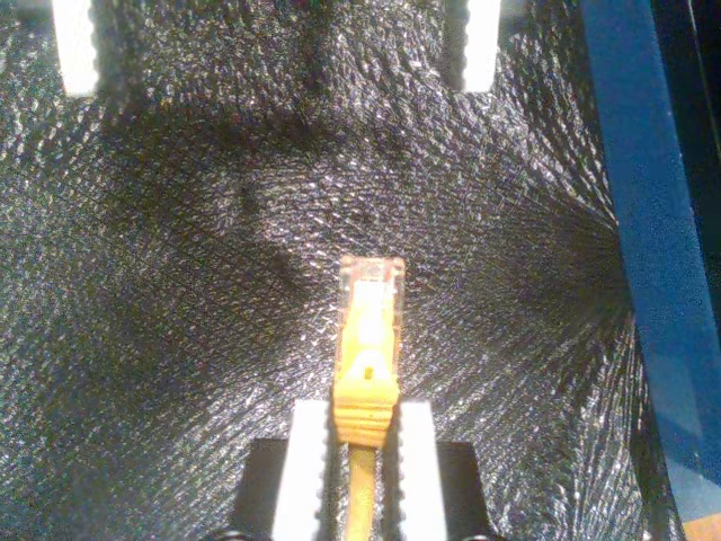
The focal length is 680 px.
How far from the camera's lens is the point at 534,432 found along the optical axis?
473 millimetres

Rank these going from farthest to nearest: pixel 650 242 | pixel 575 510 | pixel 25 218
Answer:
pixel 650 242
pixel 575 510
pixel 25 218

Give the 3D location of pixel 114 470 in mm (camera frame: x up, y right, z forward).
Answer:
(-126, -158, 431)

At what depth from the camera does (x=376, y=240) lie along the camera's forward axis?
1.520 feet

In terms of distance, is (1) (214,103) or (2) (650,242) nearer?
(1) (214,103)

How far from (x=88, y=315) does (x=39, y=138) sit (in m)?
0.113

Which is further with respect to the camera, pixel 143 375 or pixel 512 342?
pixel 512 342

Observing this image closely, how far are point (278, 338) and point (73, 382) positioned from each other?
128mm

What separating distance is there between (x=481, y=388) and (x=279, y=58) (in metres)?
0.259

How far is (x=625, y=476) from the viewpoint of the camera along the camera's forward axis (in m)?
0.479

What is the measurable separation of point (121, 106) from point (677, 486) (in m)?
0.493

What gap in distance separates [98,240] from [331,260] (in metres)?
0.147

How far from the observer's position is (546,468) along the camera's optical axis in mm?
471

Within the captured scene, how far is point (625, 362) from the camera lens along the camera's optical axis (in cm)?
48.8

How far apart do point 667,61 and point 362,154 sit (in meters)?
0.263

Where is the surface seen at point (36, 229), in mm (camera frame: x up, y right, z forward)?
(24, -205, 427)

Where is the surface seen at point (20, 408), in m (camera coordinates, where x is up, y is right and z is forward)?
(-0.086, -0.213, 0.423)

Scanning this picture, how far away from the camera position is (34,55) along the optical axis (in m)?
0.426

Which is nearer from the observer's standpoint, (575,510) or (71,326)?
(71,326)

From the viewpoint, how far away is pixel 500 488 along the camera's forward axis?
1.526 feet

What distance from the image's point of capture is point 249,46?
0.446 meters

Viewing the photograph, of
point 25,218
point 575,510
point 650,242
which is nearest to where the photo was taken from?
point 25,218

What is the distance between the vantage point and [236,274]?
1.465ft
